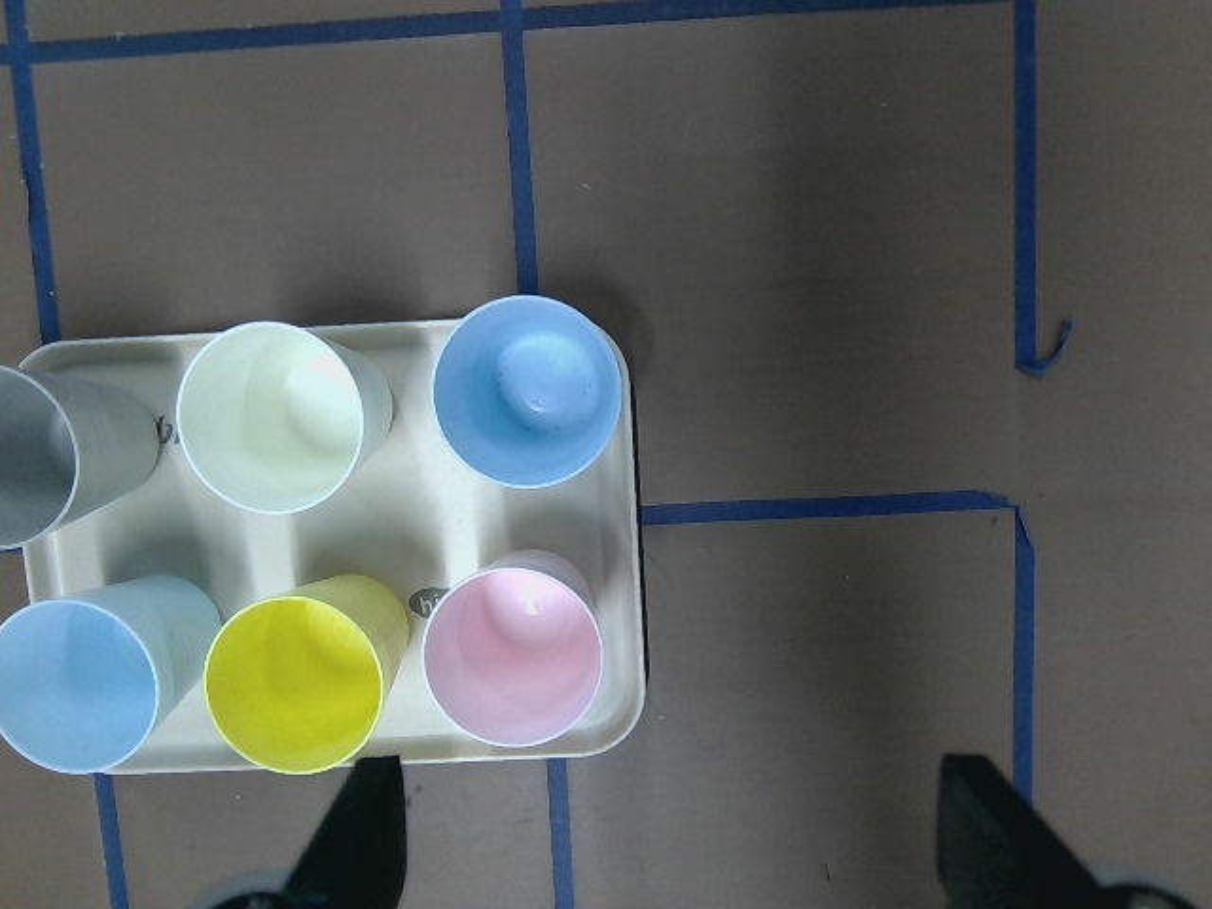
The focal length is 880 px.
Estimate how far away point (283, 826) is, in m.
0.463
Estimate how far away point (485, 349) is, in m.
0.398
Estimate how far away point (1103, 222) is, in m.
0.418
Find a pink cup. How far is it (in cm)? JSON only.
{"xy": [512, 652], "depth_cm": 44.1}
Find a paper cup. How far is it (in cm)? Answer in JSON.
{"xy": [305, 663], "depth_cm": 42.6}
